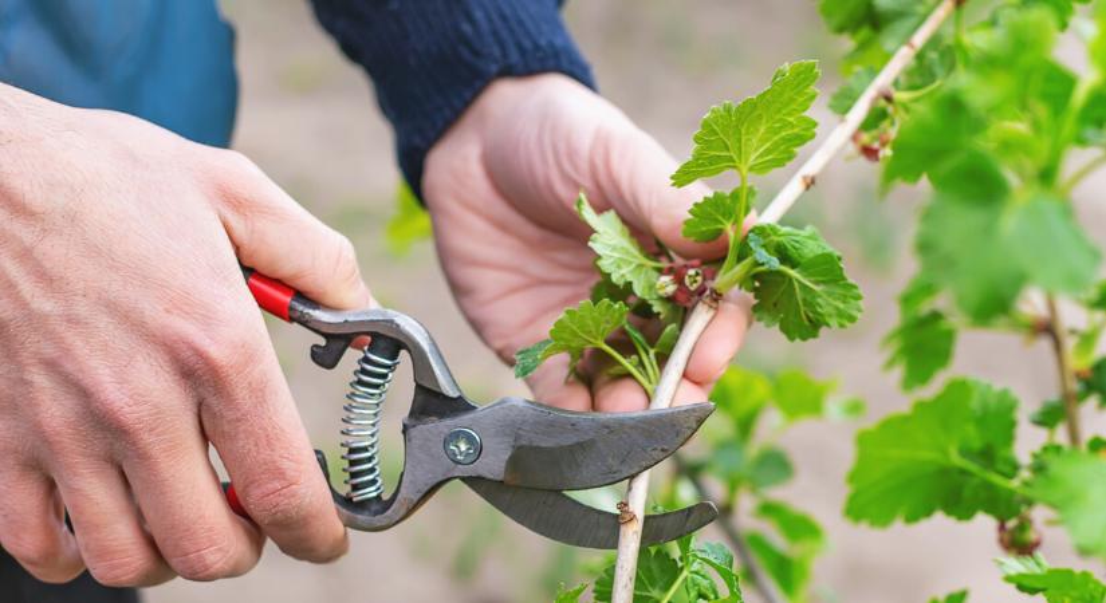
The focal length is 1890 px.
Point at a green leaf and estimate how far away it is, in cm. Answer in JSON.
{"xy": [939, 458], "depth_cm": 56.3}
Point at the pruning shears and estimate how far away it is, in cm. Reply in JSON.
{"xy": [477, 437], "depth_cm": 54.1}
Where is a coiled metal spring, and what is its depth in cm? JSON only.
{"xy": [366, 420], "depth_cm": 55.0}
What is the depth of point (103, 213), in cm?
49.7
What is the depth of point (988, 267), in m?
0.427
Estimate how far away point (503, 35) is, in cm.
67.8
